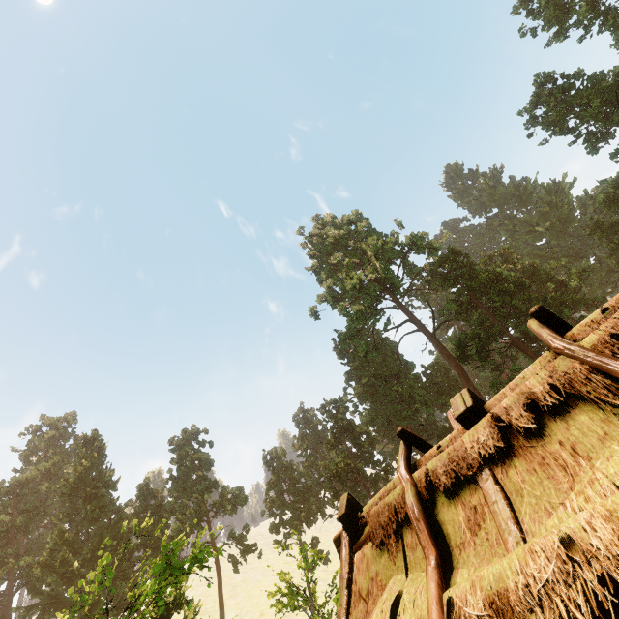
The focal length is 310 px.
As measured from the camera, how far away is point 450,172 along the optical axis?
256ft

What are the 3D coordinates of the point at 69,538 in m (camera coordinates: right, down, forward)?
(-25.97, 24.71, 33.44)

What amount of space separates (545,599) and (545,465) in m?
0.89

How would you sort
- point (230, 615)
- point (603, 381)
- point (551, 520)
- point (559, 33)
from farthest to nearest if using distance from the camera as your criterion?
point (230, 615) > point (559, 33) > point (603, 381) > point (551, 520)

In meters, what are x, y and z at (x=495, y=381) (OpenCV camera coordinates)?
(17.27, 6.68, 28.70)

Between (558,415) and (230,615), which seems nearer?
(558,415)

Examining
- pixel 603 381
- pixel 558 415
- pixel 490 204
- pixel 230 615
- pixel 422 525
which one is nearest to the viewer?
pixel 603 381

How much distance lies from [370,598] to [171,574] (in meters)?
14.1

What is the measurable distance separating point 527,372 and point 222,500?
48.9 m

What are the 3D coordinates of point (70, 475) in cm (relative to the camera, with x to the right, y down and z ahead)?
(-3502, 2427, 4528)

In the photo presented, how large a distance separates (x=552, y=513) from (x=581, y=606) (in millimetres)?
602

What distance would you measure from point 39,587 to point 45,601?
1.78 meters

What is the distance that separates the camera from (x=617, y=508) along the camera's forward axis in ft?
5.50

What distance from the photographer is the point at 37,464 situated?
46.5 m

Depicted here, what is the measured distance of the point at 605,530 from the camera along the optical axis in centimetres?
166

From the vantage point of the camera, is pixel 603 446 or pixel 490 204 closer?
pixel 603 446

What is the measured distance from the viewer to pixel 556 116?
34.3 meters

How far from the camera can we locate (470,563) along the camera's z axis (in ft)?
7.67

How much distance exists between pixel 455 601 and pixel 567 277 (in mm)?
41704

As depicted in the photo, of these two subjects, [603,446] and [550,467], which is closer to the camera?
[603,446]

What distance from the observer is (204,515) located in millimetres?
38562

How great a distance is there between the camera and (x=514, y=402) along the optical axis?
9.00 feet

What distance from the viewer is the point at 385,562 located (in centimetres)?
313
